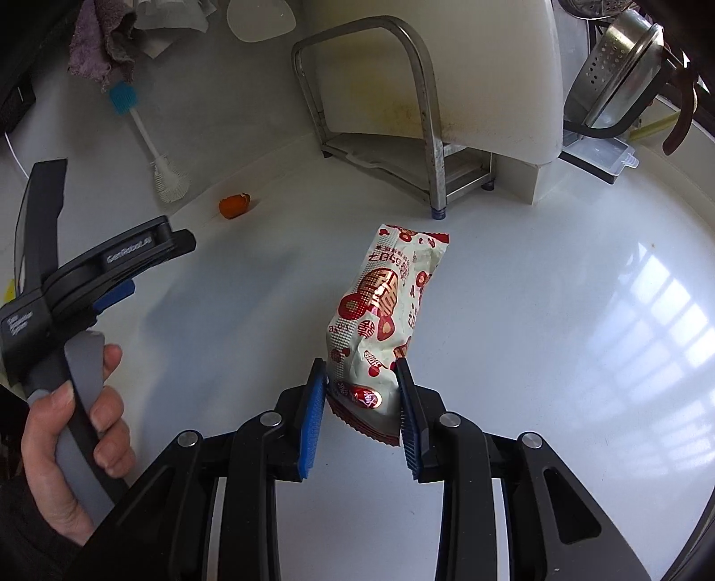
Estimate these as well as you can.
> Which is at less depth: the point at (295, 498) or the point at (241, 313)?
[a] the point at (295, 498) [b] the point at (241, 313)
a
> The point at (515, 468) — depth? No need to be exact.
2 inches
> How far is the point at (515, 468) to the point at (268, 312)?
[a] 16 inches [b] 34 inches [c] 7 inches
c
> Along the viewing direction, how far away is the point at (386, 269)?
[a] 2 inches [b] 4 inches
b
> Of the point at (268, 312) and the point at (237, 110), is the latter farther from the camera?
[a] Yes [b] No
a
